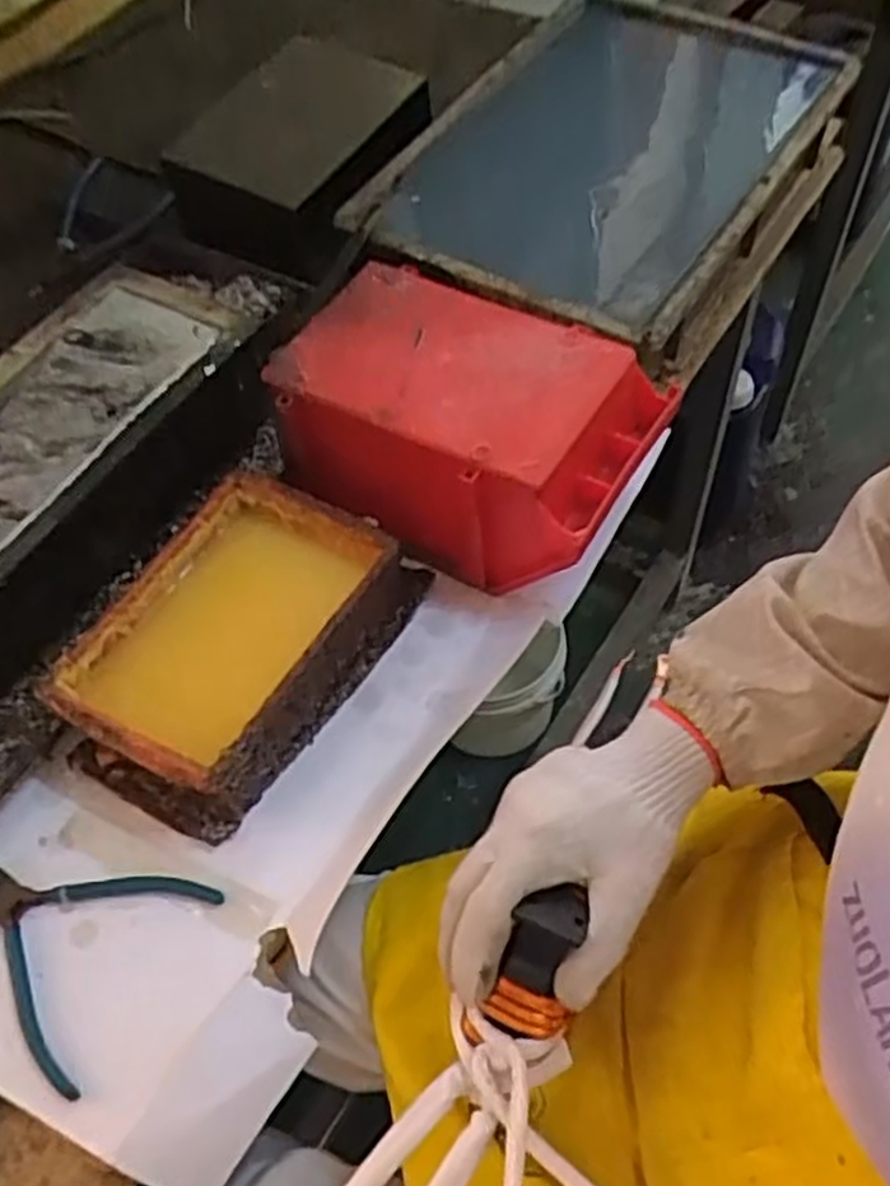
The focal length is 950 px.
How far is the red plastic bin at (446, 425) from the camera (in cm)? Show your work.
Opposite edges: (308, 323), (611, 507)
True size ~ 23.7 cm
Size in the image = sqrt((611 - 308)**2 + (507 - 323)**2) = 354 px
Distance = focal length * true size / size in the image = 950 * 23.7 / 354 = 63.6 cm
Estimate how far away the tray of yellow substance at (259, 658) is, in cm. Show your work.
Opposite edges: (346, 512), (107, 788)
True size ~ 23.0 cm
Size in the image = sqrt((346 - 107)**2 + (788 - 512)**2) = 365 px
Distance = focal length * true size / size in the image = 950 * 23.0 / 365 = 59.9 cm
